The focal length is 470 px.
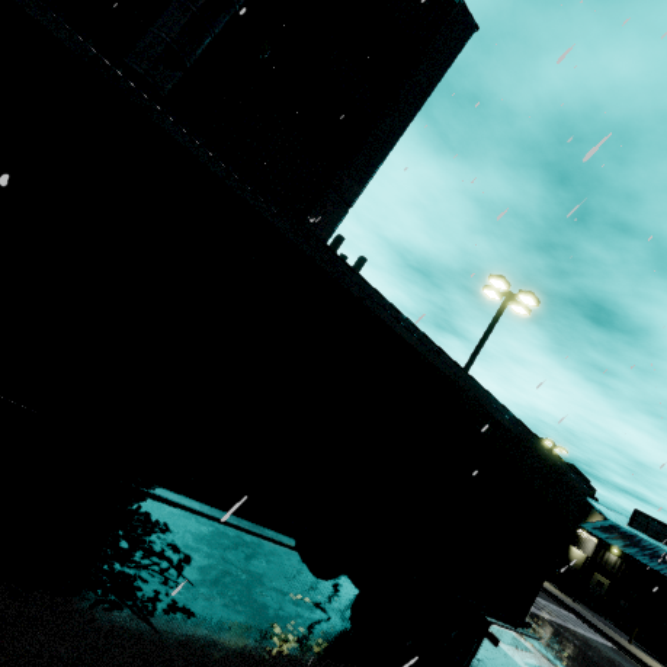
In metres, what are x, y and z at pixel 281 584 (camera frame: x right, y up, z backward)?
(-0.75, -3.78, -7.19)

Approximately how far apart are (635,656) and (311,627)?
92.7ft

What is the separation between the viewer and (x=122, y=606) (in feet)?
15.3

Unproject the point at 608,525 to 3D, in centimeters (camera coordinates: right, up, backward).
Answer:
(2731, -1888, -4428)

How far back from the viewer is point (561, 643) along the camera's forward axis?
16.5 m

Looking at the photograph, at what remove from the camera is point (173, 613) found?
501cm

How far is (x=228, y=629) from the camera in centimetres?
530

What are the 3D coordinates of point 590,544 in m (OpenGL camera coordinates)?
(25.96, -21.04, -45.10)

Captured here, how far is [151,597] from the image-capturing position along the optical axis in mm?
5053

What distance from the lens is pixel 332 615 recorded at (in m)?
7.23

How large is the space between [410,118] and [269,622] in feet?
43.8

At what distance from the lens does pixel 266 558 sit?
782cm

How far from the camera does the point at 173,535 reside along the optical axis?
6.67 meters

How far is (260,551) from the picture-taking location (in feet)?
26.1
